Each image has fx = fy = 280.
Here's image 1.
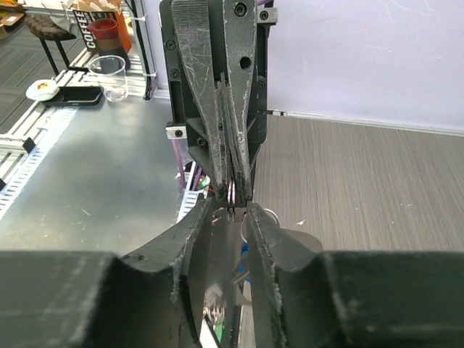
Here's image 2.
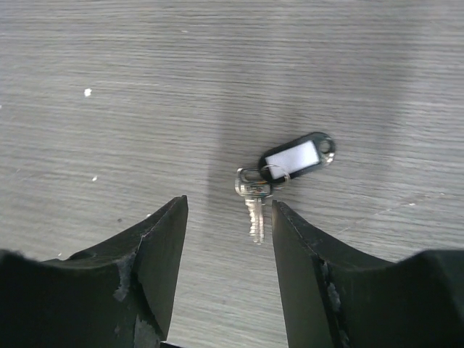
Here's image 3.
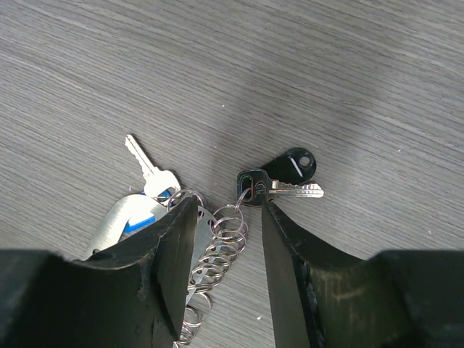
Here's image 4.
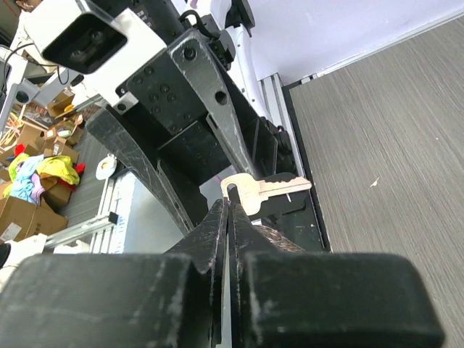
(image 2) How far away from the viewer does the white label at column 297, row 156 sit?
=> 174 mm
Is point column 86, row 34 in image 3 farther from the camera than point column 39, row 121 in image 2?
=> no
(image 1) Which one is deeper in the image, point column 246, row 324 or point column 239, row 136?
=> point column 246, row 324
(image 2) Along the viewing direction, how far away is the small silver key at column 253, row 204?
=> 188 mm
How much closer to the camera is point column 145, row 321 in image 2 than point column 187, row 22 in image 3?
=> 84 mm
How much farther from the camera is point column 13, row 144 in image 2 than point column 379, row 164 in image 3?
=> 54 mm
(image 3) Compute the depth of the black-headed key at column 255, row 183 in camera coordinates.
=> 176 mm
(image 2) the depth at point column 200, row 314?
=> 214 mm
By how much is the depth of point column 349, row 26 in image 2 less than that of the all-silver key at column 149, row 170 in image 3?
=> 30 mm
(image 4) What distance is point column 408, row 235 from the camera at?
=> 420 mm
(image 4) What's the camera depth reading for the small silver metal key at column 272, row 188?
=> 164 mm
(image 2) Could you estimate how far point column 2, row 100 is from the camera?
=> 214 mm
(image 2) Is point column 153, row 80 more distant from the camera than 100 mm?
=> yes
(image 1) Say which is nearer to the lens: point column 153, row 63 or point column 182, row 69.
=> point column 182, row 69
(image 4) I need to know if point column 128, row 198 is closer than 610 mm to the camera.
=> no
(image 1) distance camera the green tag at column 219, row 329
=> 433 mm
